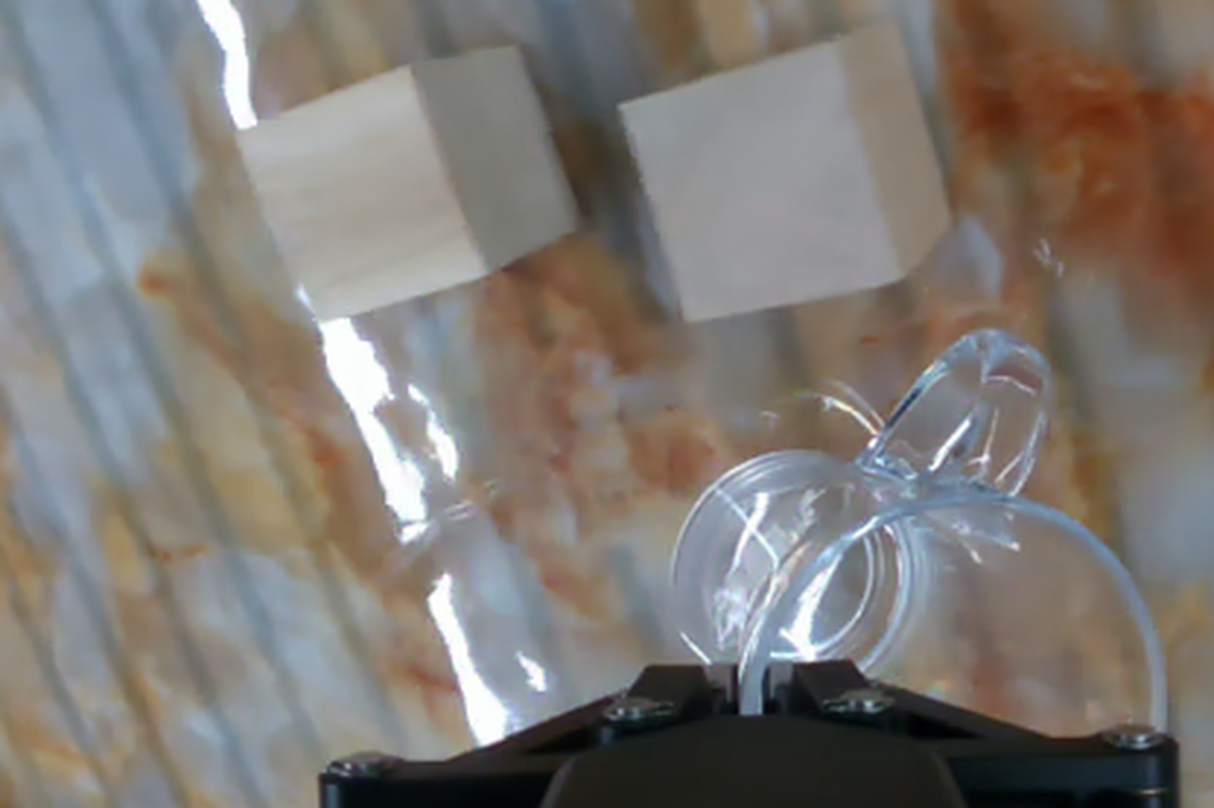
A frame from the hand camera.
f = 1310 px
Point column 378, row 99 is 6.1 centimeters above the work surface.
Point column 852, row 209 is 6.1 centimeters above the work surface.
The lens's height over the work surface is 36.3 centimeters.
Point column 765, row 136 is 6.1 centimeters above the work surface.
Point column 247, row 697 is 0.0 centimeters above the work surface.
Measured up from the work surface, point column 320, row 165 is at 6.2 centimeters.
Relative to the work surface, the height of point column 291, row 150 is 6.1 centimeters.
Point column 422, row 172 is 6.2 centimeters above the work surface.
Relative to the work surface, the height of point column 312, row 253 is 6.1 centimeters.
